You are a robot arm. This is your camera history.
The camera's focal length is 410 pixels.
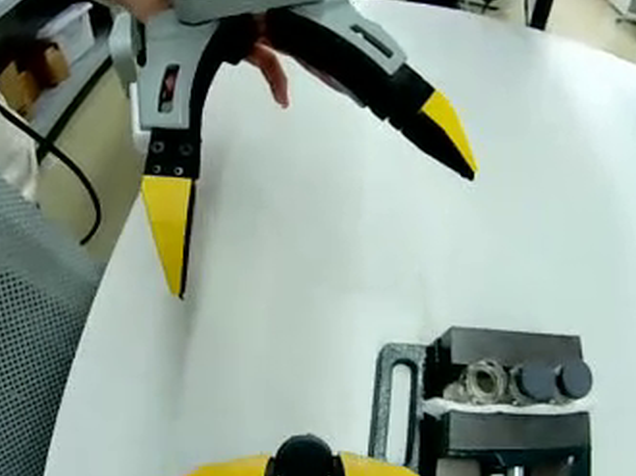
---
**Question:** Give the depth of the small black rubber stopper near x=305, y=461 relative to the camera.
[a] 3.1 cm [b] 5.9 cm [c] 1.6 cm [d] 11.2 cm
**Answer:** d

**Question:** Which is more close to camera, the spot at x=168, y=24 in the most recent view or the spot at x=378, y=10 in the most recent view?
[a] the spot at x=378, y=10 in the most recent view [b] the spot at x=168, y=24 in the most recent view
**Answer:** b

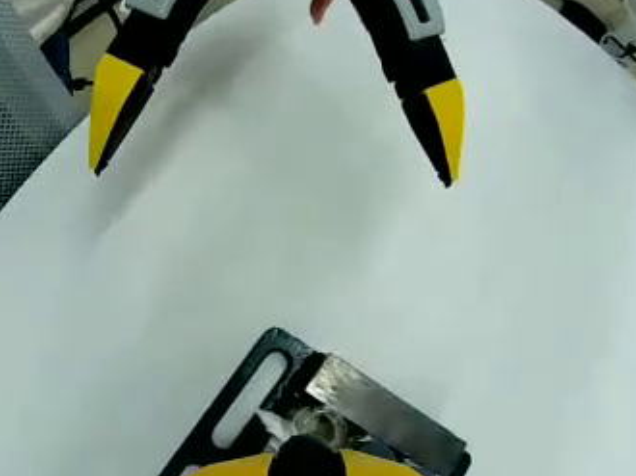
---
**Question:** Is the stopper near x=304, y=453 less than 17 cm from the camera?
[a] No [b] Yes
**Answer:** b

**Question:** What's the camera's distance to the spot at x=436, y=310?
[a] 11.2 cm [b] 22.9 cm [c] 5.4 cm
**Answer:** b

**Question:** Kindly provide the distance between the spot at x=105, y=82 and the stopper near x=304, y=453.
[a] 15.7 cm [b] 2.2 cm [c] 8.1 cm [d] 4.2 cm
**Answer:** a

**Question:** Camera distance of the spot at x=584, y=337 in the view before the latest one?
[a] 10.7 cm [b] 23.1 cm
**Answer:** b

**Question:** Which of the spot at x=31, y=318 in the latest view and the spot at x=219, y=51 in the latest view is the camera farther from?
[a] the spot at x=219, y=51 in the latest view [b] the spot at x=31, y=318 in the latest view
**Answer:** a

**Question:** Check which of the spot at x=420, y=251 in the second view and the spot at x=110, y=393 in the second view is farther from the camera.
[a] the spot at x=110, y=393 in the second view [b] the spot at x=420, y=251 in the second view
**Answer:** b

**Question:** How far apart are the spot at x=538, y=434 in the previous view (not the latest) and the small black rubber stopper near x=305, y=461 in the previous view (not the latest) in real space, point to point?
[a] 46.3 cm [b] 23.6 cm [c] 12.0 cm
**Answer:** c

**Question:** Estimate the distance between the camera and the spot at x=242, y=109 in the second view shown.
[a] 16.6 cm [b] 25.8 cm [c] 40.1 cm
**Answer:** b

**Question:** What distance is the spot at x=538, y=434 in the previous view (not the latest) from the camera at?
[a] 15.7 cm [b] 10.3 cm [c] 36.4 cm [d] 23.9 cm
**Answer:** a

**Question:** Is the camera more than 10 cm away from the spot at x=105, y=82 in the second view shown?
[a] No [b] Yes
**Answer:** b

